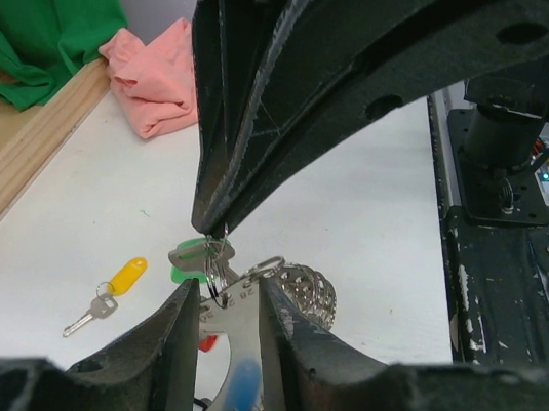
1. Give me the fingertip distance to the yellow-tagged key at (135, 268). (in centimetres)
I'd put it at 25.9 cm.
